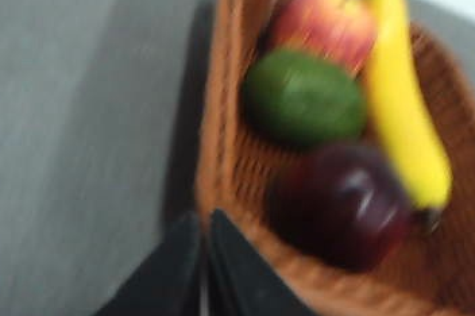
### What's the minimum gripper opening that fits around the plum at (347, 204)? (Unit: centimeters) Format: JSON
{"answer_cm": 5.8}

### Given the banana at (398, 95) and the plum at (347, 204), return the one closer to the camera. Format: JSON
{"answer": "plum"}

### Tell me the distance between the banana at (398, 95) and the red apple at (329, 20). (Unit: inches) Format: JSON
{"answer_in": 2.7}

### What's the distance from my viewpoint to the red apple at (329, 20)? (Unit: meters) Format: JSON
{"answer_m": 0.395}

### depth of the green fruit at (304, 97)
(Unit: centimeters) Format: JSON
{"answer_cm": 34.6}

